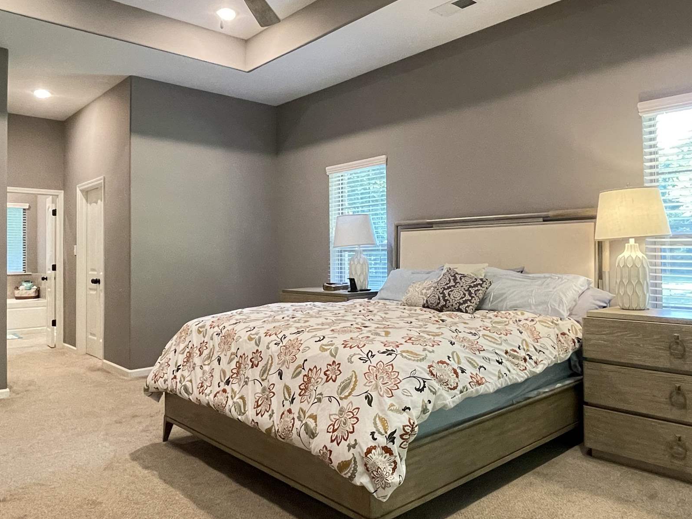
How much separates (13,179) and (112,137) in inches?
71.8

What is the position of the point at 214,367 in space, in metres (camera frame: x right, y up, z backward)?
(-0.63, -0.53, -2.87)

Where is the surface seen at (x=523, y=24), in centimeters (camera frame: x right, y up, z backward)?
(128, 168, -386)

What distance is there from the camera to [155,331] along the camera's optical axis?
5.44m

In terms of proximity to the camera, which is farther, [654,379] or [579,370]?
[579,370]

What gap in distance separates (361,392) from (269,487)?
99 cm

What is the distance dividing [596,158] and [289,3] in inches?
103

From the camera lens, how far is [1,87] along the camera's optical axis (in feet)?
15.2

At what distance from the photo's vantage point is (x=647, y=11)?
3164 mm

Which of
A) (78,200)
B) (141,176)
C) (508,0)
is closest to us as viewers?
(508,0)

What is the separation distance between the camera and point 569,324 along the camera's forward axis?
119 inches

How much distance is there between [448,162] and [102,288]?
376 cm

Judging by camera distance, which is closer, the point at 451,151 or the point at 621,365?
the point at 621,365

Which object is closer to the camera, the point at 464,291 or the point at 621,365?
the point at 621,365

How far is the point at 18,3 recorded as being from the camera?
397 cm

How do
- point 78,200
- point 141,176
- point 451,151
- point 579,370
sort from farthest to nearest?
point 78,200
point 141,176
point 451,151
point 579,370

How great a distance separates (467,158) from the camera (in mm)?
4296

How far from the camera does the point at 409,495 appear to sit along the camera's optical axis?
7.13ft

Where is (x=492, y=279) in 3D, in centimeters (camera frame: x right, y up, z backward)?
(95, -12, -353)

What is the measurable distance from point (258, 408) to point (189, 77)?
3.87 m

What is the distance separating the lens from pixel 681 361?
8.19 feet

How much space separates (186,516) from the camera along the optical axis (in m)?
2.47

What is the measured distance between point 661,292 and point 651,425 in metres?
0.94
